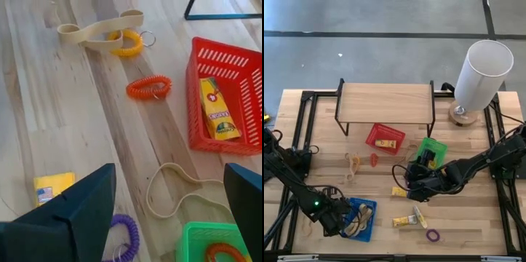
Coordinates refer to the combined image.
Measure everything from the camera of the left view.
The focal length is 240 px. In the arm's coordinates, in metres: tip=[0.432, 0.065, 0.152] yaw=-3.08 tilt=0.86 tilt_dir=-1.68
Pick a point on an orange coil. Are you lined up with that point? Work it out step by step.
Orange coil: at (149, 88)
Where the gripper would land if lowered straight down: (132, 217)
Offset right in the image ~ 0.015 m
Offset up in the image ~ 0.167 m
Image right, in the arm's axes = (cos(yaw), sin(yaw)) = (cos(-3.08), sin(-3.08)) = (-0.998, -0.062)
Image up, in the arm's axes = (-sin(yaw), cos(yaw)) = (0.062, -0.998)
Move = offset right * image right + offset up * image up = 0.015 * (-0.998, -0.062) + 0.167 * (0.062, -0.998) = (-0.005, -0.168) m
New position = tip + move = (0.432, 0.065) + (-0.005, -0.168) = (0.427, -0.103) m
Length of the move = sqrt((-0.005)**2 + (-0.168)**2) = 0.168 m
Lined up (within 0.02 m)? 0.168 >= 0.02, so no
